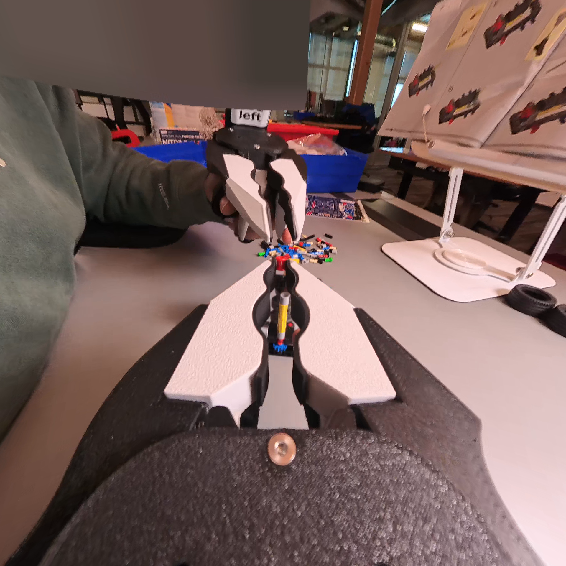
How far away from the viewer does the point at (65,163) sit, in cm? roughly 26.6 cm
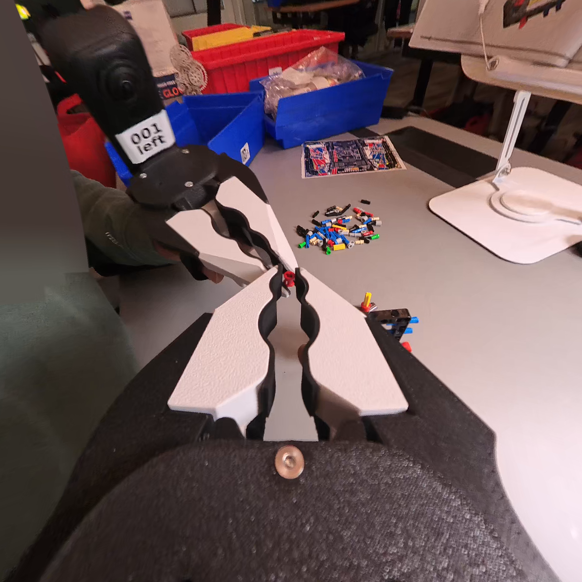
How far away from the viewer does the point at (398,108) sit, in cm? roughly 61.6 cm
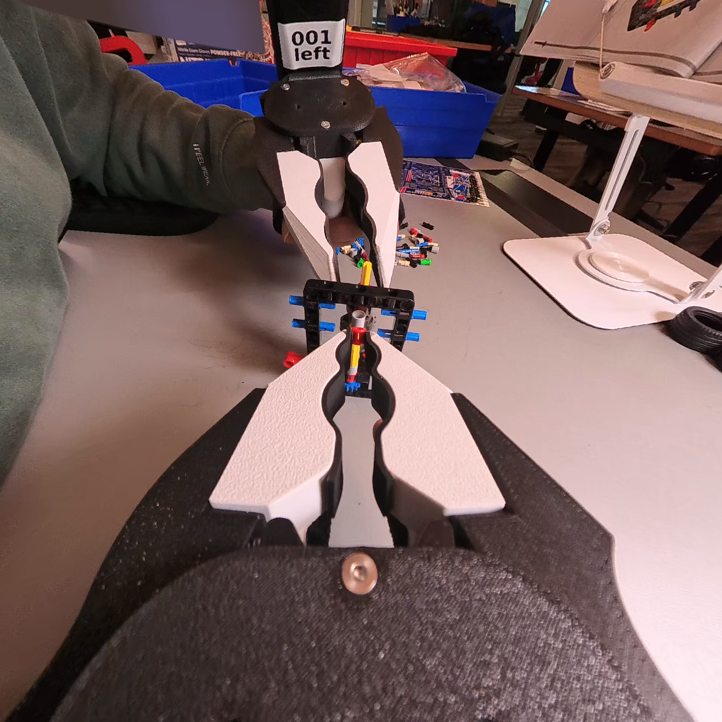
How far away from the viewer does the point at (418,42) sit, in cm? roughly 71.7 cm
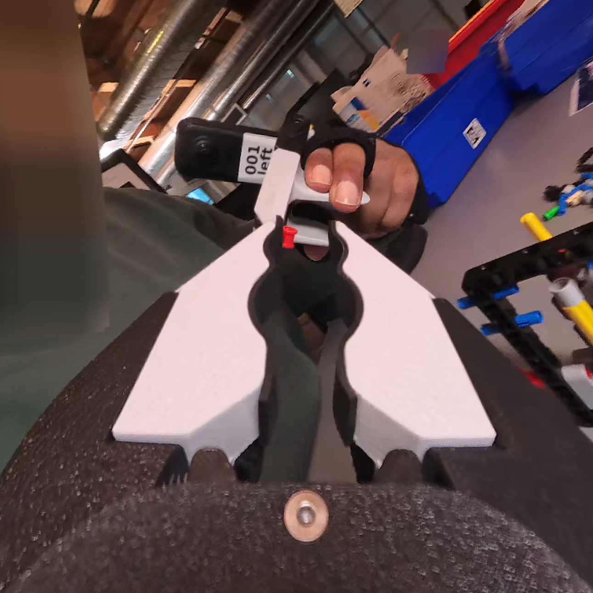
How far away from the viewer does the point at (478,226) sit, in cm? roughly 36.9 cm
